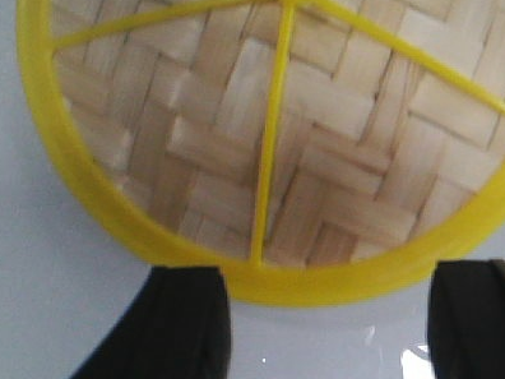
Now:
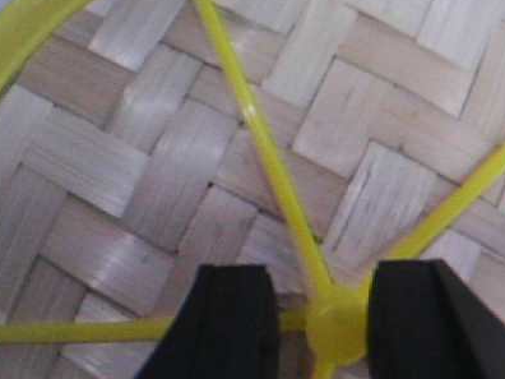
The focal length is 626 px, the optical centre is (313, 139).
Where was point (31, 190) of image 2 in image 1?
out of view
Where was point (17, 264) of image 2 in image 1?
out of view
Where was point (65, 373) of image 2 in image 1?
[132, 44]
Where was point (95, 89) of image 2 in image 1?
out of view
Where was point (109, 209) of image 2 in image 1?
out of view
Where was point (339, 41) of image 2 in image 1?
out of view
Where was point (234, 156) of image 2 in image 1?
out of view
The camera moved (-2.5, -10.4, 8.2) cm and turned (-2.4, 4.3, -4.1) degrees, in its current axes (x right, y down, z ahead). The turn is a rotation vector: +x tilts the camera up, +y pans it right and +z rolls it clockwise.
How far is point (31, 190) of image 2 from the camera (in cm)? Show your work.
Same point in image 1: out of view, so can't triangulate
Depth by eye ≈ 15.0 cm
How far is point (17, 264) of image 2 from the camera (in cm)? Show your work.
Same point in image 1: out of view, so can't triangulate
Depth by eye ≈ 14.9 cm
